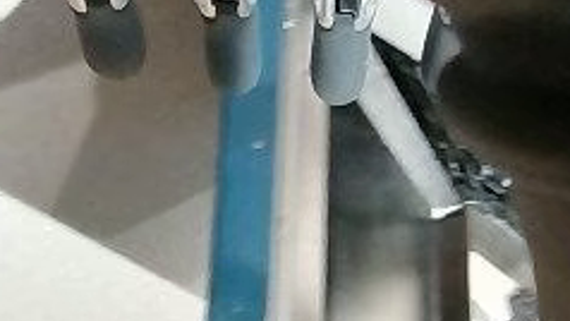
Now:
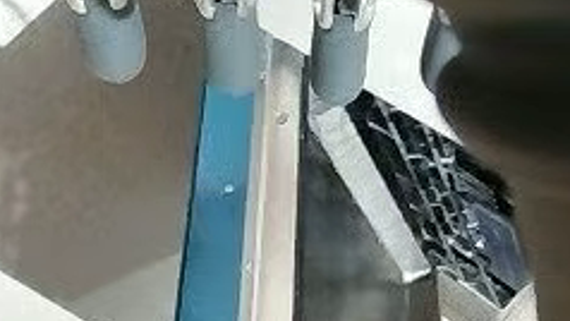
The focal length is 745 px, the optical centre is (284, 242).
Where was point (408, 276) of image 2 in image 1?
[437, 212]
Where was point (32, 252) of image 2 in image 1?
[71, 192]
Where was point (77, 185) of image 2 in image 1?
[112, 126]
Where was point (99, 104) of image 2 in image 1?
hidden
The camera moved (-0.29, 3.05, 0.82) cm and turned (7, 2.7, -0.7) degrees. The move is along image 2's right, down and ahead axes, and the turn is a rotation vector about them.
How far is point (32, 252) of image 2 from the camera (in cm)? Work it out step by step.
In image 1: (71, 192)
Lens distortion: small
With the camera's turn undone = (71, 192) rotated by (-7, -2.7, 0.7) degrees = (33, 280)
Disparity in y = 280 − 252 = 28 px
Pixels from centre = 280 − 242 = 38 px
Depth = (focal length × move down − pixels from centre × move ahead) / disparity = (745 × 3.05 − 38 × 0.82) / 28 = (2272.25 − 31.16) / 28 = 2241.09 / 28 = 80.0 cm
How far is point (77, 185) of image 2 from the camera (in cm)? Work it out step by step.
In image 1: (112, 126)
Lens distortion: small
With the camera's turn undone = (112, 126) rotated by (-7, -2.7, 0.7) degrees = (78, 215)
Disparity in y = 215 − 185 = 30 px
Pixels from centre = 215 − 242 = -27 px
Depth = (focal length × move down − pixels from centre × move ahead) / disparity = (745 × 3.05 − (-27) × 0.82) / 30 = (2272.25 − (-22.14)) / 30 = 2294.39 / 30 = 76.5 cm
